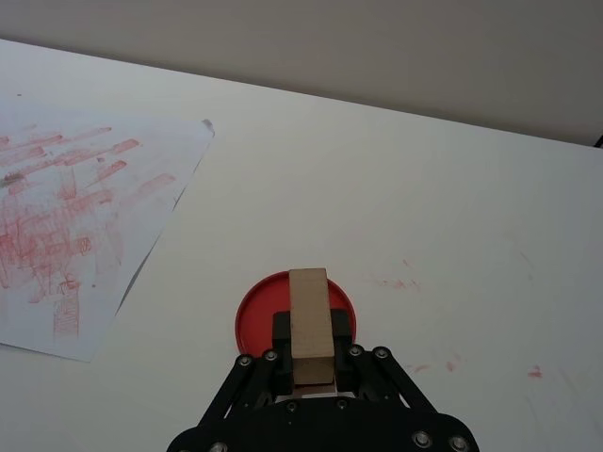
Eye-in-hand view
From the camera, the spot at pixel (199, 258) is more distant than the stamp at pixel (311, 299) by 72 mm.
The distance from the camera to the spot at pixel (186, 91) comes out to 355 mm.
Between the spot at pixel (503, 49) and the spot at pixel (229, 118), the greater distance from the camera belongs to the spot at pixel (229, 118).
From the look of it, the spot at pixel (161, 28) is 358 mm from the camera.
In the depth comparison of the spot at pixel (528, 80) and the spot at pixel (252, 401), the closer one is the spot at pixel (252, 401).
